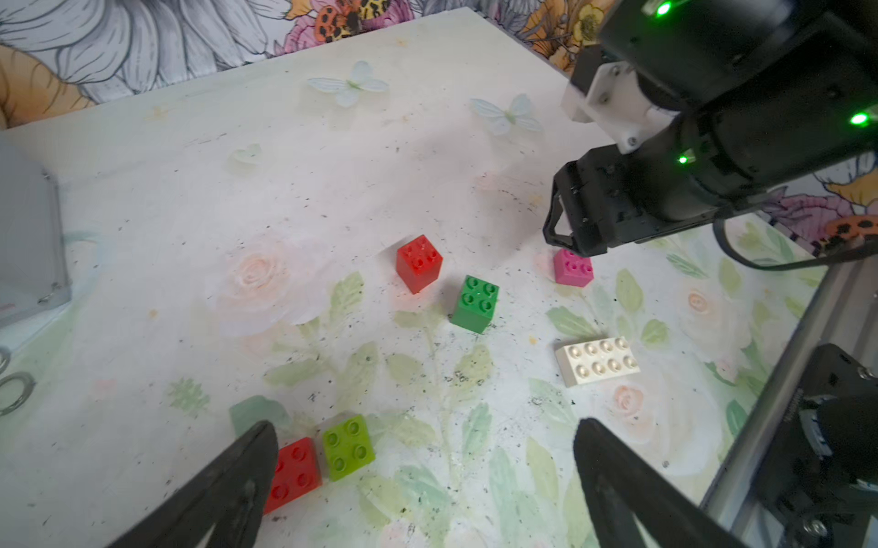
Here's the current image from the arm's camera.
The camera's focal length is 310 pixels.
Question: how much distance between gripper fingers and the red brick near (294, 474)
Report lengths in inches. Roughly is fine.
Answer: Approximately 7 inches

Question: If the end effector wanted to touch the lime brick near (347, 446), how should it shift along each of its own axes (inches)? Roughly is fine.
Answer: 2 inches to the left, then 5 inches down, then 3 inches forward

